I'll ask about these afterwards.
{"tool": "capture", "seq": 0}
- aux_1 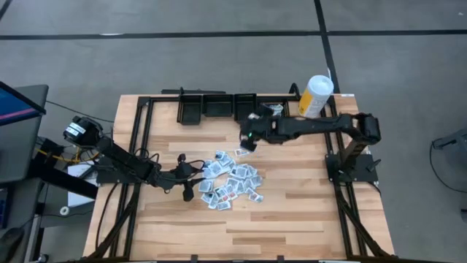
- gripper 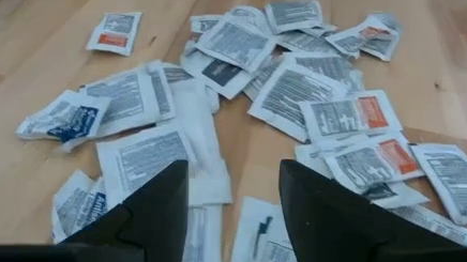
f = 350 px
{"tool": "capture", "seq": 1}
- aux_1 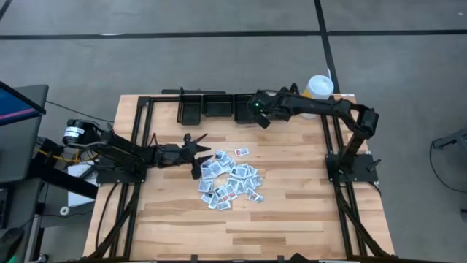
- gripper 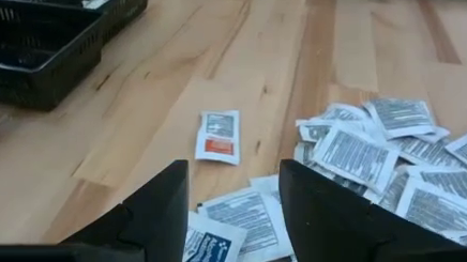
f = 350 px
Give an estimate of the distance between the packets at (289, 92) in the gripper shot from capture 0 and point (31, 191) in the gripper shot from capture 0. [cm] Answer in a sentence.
A straight line from the packets at (289, 92) in the gripper shot from capture 0 to point (31, 191) in the gripper shot from capture 0 would be 16.3 centimeters long.
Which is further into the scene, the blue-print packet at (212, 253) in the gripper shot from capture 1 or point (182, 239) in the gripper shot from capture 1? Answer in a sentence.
Of the blue-print packet at (212, 253) in the gripper shot from capture 1 and point (182, 239) in the gripper shot from capture 1, the one farther from the camera is the blue-print packet at (212, 253) in the gripper shot from capture 1.
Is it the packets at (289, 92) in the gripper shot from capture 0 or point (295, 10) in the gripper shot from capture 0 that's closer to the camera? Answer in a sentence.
Of the packets at (289, 92) in the gripper shot from capture 0 and point (295, 10) in the gripper shot from capture 0, the camera is closer to the packets at (289, 92) in the gripper shot from capture 0.
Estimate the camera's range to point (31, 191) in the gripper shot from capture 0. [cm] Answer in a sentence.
The image puts point (31, 191) in the gripper shot from capture 0 at a depth of 17.4 centimeters.
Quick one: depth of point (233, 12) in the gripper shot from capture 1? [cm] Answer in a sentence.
Point (233, 12) in the gripper shot from capture 1 sits 46.8 centimeters from the camera.
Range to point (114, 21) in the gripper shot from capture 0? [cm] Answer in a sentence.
Relative to the camera, point (114, 21) in the gripper shot from capture 0 sits at a depth of 27.7 centimeters.
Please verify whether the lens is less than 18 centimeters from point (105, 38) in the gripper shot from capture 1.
no
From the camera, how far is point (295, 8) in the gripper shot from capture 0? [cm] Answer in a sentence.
From where the picture was taken, point (295, 8) in the gripper shot from capture 0 is about 29.4 centimeters away.
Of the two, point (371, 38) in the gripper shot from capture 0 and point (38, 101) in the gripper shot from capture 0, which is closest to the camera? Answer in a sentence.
Of point (371, 38) in the gripper shot from capture 0 and point (38, 101) in the gripper shot from capture 0, the one in front from the camera's view is point (38, 101) in the gripper shot from capture 0.
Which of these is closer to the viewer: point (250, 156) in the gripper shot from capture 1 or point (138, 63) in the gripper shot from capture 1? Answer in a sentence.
Measured from the camera, the closer of point (250, 156) in the gripper shot from capture 1 and point (138, 63) in the gripper shot from capture 1 is point (250, 156) in the gripper shot from capture 1.
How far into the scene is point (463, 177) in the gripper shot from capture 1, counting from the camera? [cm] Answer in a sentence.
The estimated depth of point (463, 177) in the gripper shot from capture 1 from the camera is 24.4 centimeters.
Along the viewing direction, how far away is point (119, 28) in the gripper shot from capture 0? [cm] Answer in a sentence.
The depth of point (119, 28) in the gripper shot from capture 0 is 27.3 centimeters.
